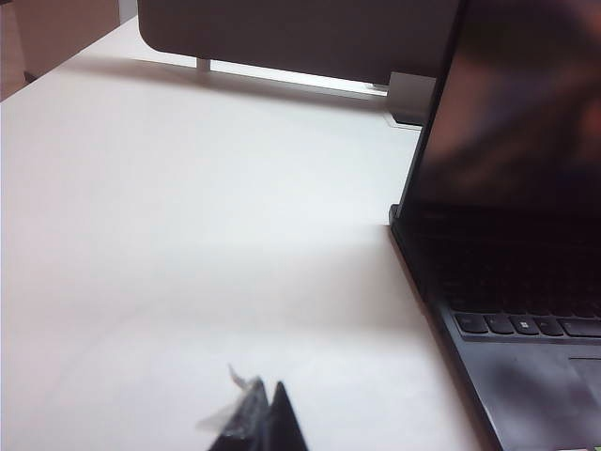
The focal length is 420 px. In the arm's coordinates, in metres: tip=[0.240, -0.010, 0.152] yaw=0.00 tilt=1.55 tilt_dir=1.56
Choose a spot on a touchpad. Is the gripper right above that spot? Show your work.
Touchpad: pixel (587, 366)
Spot straight below the gripper: below the image
Offset right in the image ≈ 0.203 m
Offset up in the image ≈ 0.131 m
Image right, in the arm's axes = (cos(yaw), sin(yaw)) = (cos(0.00), sin(0.00)) = (1.000, 0.000)
Image up, in the arm's axes = (-sin(yaw), cos(yaw)) = (0.000, 1.000)
Move = offset right * image right + offset up * image up = 0.203 * (1.000, 0.000) + 0.131 * (0.000, 1.000) = (0.203, 0.131) m
Target = tip + move = (0.240, -0.010) + (0.203, 0.131) = (0.443, 0.121) m
Length of the move = sqrt(0.203^2 + 0.131^2) = 0.242 m
Lined up (within 0.02 m)? 0.242 >= 0.02, so no
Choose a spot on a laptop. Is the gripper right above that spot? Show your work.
Laptop: pixel (495, 220)
Spot straight below the gripper: below the image
Offset right in the image ≈ 0.195 m
Offset up in the image ≈ 0.287 m
Image right, in the arm's axes = (cos(yaw), sin(yaw)) = (cos(0.00), sin(0.00)) = (1.000, 0.000)
Image up, in the arm's axes = (-sin(yaw), cos(yaw)) = (0.000, 1.000)
Move = offset right * image right + offset up * image up = 0.195 * (1.000, 0.000) + 0.287 * (0.000, 1.000) = (0.195, 0.287) m
Target = tip + move = (0.240, -0.010) + (0.195, 0.287) = (0.435, 0.277) m
Length of the move = sqrt(0.195^2 + 0.287^2) = 0.347 m
Lined up (within 0.02 m)? 0.347 >= 0.02, so no
